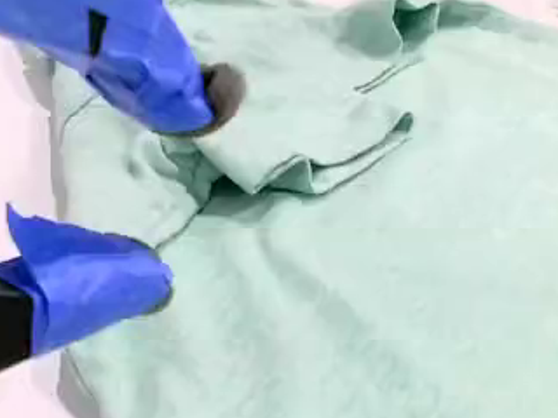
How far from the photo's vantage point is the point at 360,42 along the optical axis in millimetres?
259

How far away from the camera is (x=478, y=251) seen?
18.6 centimetres

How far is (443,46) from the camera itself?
0.885 feet

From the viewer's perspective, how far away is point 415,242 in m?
0.187

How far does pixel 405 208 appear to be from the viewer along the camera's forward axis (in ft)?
0.646

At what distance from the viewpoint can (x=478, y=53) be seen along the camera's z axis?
0.269 meters

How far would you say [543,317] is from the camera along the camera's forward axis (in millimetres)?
169

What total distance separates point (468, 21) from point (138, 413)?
0.669 ft

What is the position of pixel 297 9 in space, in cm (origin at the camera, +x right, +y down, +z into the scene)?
(0.6, -7.7, 27.6)

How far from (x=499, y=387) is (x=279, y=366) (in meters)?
0.045

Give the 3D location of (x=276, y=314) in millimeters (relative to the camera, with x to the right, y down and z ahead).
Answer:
(-1, 26, 164)

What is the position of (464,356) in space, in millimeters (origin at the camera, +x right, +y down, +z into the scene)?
(39, 35, 159)

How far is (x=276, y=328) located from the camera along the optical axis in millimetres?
162

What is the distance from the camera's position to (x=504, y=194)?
20.4 centimetres

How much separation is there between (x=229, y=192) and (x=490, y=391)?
0.083 metres

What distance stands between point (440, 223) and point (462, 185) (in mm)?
19
